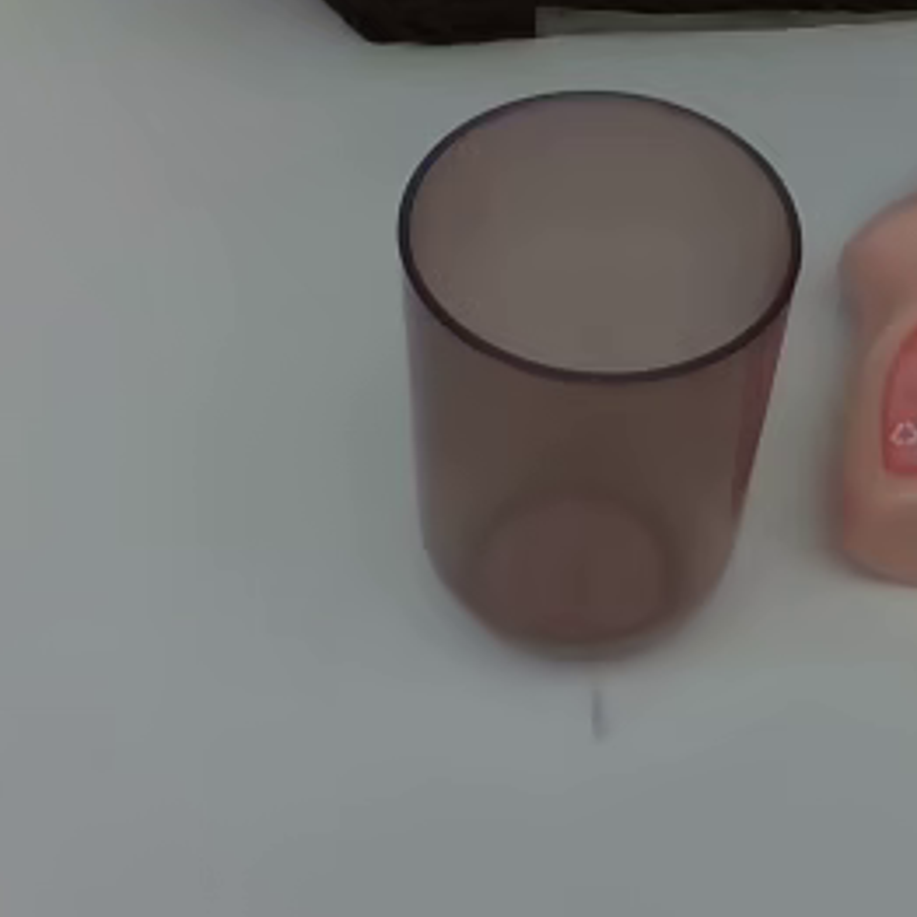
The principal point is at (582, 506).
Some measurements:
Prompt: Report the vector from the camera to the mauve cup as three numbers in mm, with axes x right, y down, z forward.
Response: (3, -47, 377)

